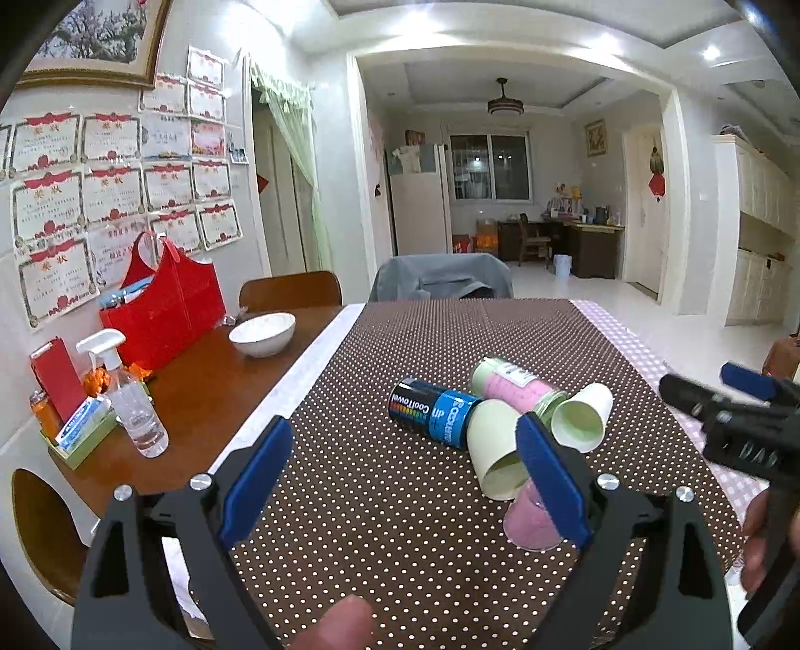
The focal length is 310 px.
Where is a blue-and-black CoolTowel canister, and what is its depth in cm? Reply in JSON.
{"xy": [429, 409], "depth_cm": 36.0}
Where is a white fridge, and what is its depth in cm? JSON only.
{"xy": [418, 170], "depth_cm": 353.0}
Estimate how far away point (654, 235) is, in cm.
274.4
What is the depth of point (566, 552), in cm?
20.7
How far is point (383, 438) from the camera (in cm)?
39.5
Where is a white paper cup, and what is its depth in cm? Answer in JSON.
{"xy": [501, 472], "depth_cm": 30.3}
